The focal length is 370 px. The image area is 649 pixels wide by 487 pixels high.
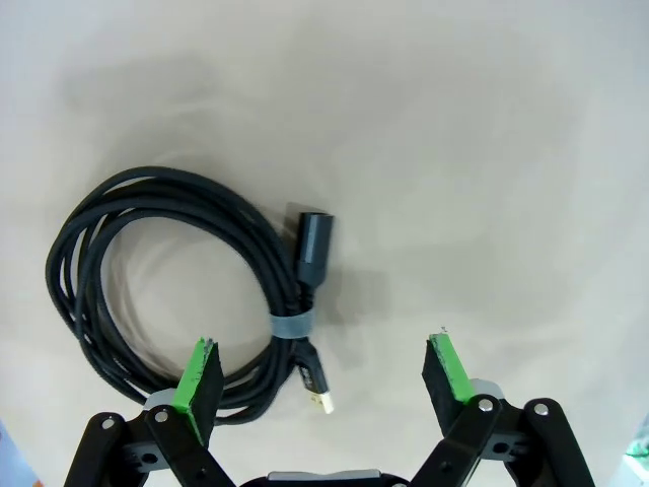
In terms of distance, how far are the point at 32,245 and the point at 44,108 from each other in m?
0.078

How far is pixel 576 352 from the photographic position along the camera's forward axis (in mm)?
195

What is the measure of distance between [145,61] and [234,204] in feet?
0.281

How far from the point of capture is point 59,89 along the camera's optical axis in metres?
0.143

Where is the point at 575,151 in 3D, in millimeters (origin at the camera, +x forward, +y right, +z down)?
(159, 134, -52)

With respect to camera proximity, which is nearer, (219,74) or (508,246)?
(219,74)

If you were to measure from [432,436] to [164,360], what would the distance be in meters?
0.169

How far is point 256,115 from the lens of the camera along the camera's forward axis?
15.3 cm

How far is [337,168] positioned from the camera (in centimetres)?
16.0

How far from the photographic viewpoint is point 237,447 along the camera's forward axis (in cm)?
20.5

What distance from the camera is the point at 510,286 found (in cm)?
17.9

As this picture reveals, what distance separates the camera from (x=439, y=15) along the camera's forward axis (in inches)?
5.55

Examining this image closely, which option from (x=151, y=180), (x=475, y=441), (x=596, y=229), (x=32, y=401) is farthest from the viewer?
(x=32, y=401)

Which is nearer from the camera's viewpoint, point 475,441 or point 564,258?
point 475,441

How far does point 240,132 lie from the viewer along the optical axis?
6.09 inches

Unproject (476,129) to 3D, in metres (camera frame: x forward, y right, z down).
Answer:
(0.156, 0.071, -0.057)

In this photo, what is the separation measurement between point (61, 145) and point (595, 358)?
13.89 inches

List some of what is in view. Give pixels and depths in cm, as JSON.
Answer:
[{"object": "coil", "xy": [112, 254], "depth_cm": 16.8}]
